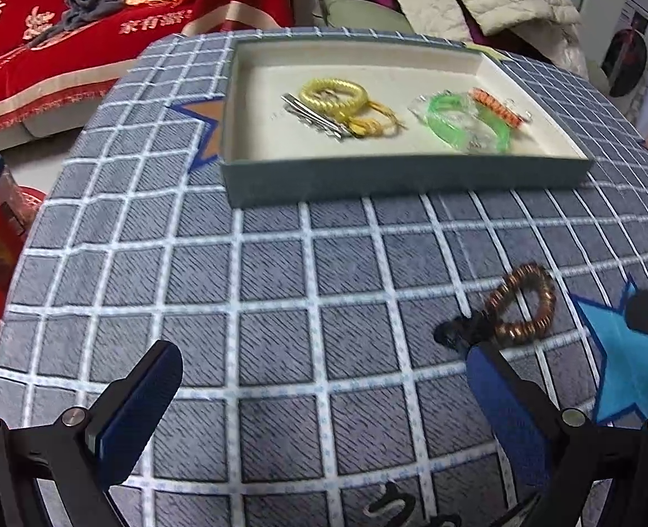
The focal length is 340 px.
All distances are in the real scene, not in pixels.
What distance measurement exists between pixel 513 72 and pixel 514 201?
1.012 ft

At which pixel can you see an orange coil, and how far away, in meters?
(496, 106), 0.247 meters

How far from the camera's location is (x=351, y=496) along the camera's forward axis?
117 mm

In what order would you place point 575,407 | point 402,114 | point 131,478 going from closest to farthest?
point 131,478, point 575,407, point 402,114

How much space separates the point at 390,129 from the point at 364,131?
0.084ft

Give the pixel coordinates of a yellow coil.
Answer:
(334, 95)

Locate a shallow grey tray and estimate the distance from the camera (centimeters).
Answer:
[404, 179], 20.1 centimeters

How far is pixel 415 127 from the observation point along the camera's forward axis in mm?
258

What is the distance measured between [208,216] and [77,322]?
0.328ft

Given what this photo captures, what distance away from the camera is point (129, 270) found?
17.1 cm

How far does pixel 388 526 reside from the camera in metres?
0.109

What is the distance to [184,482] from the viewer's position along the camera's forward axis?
0.375 feet

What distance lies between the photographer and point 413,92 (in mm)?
297

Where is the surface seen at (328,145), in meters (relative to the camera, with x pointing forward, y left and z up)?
(0.234, -0.003, 0.083)

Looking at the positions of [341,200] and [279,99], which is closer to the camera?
[341,200]

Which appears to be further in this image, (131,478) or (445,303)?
(445,303)

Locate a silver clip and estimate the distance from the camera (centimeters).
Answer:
[315, 118], 24.2 centimeters

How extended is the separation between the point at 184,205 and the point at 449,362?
175 millimetres

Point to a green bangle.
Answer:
[468, 123]

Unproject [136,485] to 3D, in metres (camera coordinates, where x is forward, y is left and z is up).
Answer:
(0.109, 0.080, -0.097)

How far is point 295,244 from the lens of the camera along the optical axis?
0.188 meters

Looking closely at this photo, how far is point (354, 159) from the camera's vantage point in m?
0.181

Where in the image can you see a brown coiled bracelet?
[524, 305]
